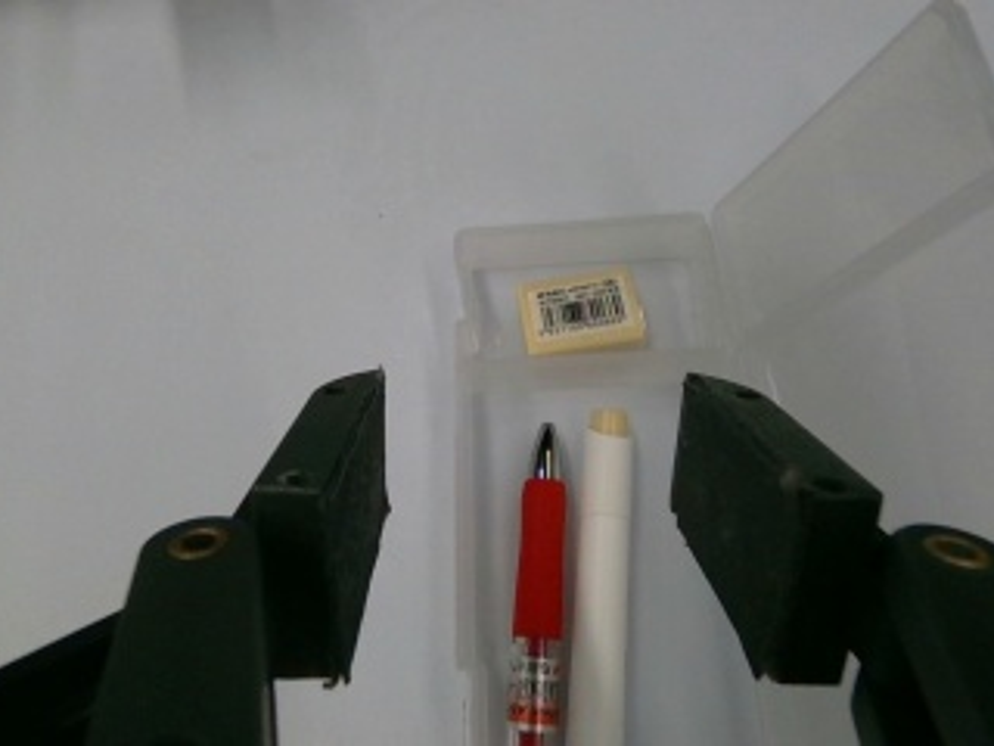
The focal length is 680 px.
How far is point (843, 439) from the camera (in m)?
0.141
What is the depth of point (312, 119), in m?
0.244
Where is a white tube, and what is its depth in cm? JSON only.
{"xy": [594, 697], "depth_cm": 15.6}
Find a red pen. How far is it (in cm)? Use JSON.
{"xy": [535, 613], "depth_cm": 15.9}
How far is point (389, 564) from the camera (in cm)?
17.8
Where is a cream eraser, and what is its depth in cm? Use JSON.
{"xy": [582, 312], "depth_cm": 18.6}
